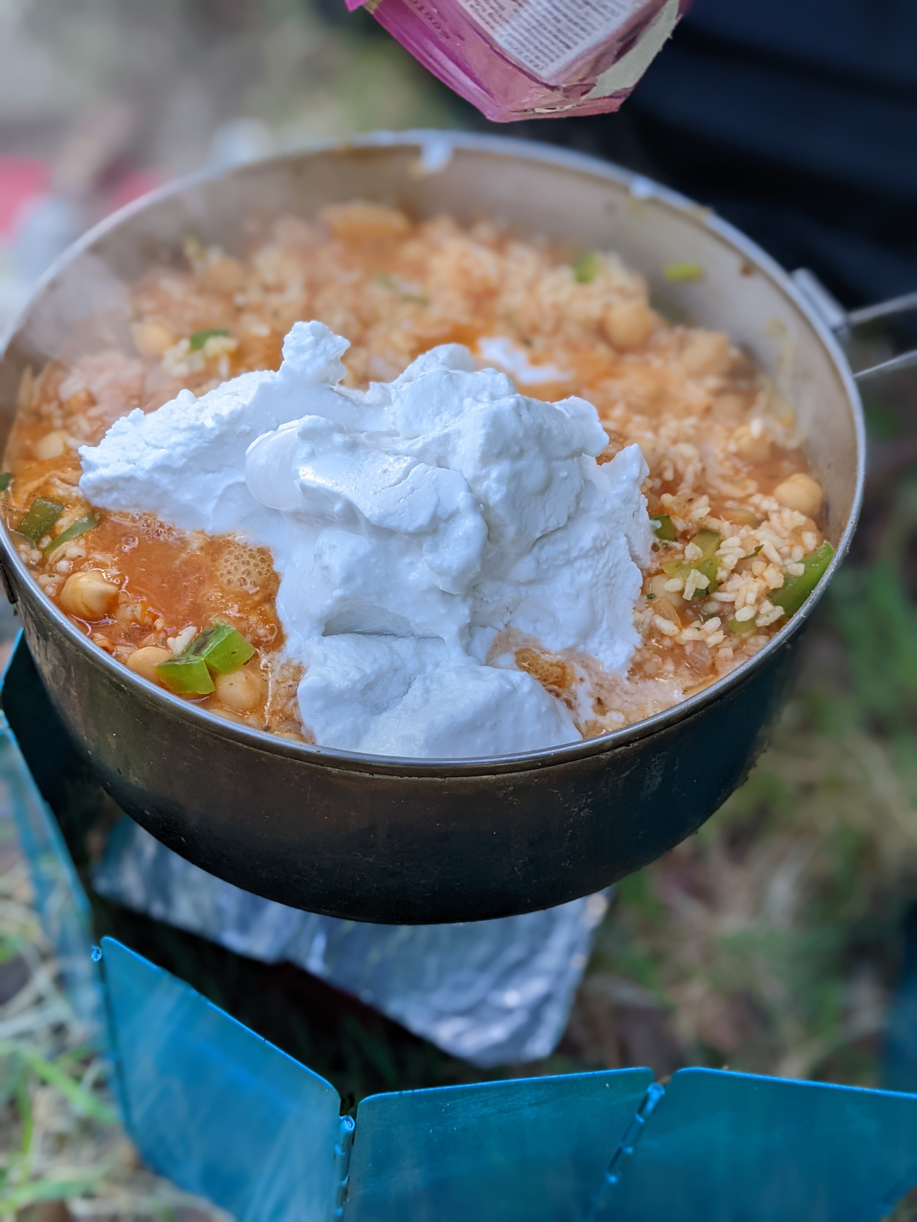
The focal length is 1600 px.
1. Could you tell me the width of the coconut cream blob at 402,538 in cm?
about 11.5 centimetres
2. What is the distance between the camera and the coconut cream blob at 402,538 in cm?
about 32.7 centimetres
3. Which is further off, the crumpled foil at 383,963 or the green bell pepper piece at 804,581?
the crumpled foil
